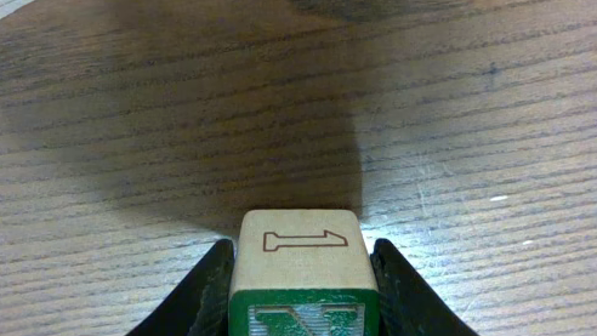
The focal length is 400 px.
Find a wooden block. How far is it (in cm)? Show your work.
Location: (302, 292)
Opposite edges: (233, 275), (373, 275)
Apparent span = 373 - 233 = 140 px
Physical span ≈ 2.8 cm
Distance from the camera = focal length * physical span / apparent span = 400 * 2.8 / 140 = 8.0 cm
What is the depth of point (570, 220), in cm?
11.2
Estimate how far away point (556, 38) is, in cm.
9.8
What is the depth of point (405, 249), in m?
0.111
